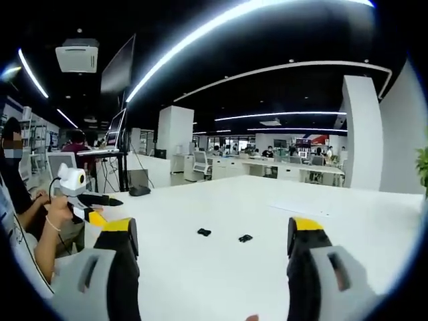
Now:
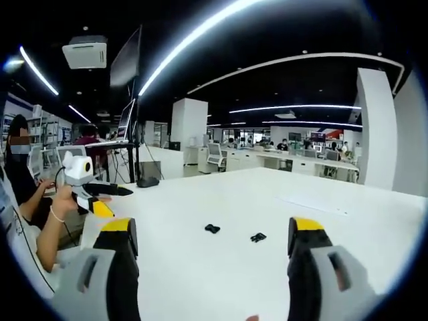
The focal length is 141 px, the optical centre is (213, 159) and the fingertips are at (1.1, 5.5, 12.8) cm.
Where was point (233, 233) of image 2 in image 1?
[222, 235]
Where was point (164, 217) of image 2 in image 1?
[158, 223]
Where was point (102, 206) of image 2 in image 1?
[97, 216]
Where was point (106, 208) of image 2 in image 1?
[101, 217]
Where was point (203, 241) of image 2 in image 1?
[195, 244]
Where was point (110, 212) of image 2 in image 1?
[105, 221]
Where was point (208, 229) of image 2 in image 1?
[200, 232]
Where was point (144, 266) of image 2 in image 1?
[144, 269]
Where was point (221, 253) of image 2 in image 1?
[213, 253]
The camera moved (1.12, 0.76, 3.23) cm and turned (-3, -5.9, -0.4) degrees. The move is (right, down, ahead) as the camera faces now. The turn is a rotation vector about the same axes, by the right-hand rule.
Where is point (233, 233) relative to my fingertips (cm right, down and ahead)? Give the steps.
Match in image 1: (222, 235)
Lens distortion: too large to triangulate
Depth by eye ≈ 27.6 cm
Right of the camera ≈ 4.2 cm
Down from the camera ≈ 16.0 cm
From the fingertips = (right, down, depth) − fingertips = (4.2, 16.0, 27.6) − (1.1, 5.5, 12.8) = (3.1, 10.5, 14.8) cm
Between the fingers? no
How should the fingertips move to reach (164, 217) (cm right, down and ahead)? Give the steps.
Match in image 1: (158, 223)
Lens distortion: too large to triangulate
Depth by eye ≈ 32.5 cm
Right of the camera ≈ -12.8 cm
Down from the camera ≈ 14.7 cm
From the fingertips = (right, down, depth) − fingertips = (-12.8, 14.7, 32.5) − (1.1, 5.5, 12.8) = (-13.9, 9.2, 19.7) cm
Between the fingers? no
